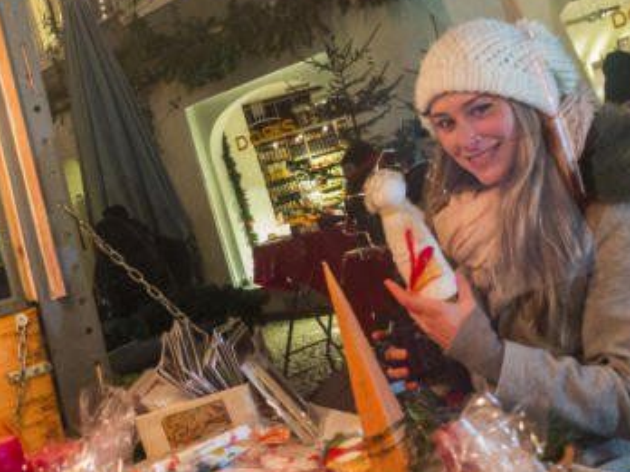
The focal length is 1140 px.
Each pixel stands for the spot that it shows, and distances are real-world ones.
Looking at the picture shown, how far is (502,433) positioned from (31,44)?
8.45 ft

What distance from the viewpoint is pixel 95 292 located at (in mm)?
3665

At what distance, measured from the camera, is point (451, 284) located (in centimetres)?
230

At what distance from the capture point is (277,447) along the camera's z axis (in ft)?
7.86

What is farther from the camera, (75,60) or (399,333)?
(75,60)

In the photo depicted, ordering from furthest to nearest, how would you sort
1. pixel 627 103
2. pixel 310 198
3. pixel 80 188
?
1. pixel 80 188
2. pixel 310 198
3. pixel 627 103

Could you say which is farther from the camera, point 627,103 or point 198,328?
point 198,328

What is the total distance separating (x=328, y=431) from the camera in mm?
2436

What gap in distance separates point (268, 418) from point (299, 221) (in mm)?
499

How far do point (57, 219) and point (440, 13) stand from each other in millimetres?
1668

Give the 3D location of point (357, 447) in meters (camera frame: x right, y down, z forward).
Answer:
(0.08, 0.39, 2.10)

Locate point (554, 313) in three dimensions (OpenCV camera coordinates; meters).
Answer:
(0.45, 0.15, 2.20)

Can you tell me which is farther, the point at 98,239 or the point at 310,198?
the point at 98,239

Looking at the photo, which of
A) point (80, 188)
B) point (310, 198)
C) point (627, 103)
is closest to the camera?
point (627, 103)

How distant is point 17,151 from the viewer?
11.6 feet

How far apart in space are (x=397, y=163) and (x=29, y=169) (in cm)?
152

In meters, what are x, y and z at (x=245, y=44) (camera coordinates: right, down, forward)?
(-0.19, -0.52, 3.07)

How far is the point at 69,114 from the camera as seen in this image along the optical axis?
364 cm

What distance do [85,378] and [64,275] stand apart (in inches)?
13.3

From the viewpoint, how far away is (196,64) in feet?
10.8

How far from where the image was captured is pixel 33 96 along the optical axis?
357 centimetres

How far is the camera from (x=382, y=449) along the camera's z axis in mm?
1878

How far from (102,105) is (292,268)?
106 cm
